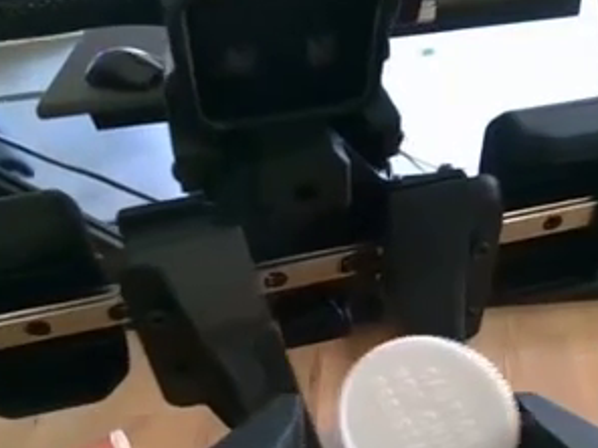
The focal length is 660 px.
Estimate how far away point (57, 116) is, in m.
0.91
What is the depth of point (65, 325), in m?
0.16
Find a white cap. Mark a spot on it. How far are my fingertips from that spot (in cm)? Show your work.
Where the fingertips would meet: at (418, 419), depth ≈ 10.9 cm
White cap: at (429, 428), depth ≈ 9.6 cm
Forward = object depth − fingertip depth = 9.6 − 10.9 = -1.3 cm
Right of the fingertips ≈ 0.0 cm
Down from the fingertips ≈ -0.1 cm
Straight-line distance = √(forward² + right² + down²) = √((-1.3)² + 0.0² + (-0.1)²) = 1.3 cm
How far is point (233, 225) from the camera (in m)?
0.15
